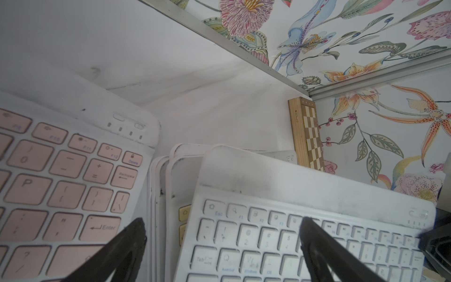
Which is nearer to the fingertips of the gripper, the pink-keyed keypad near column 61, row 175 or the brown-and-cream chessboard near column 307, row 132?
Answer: the pink-keyed keypad
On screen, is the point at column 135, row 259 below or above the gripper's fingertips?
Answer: below
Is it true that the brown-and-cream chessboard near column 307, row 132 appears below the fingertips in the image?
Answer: no
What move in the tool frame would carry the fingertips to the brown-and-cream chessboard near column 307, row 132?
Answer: 20.0 cm right, 7.2 cm down, 28.1 cm forward
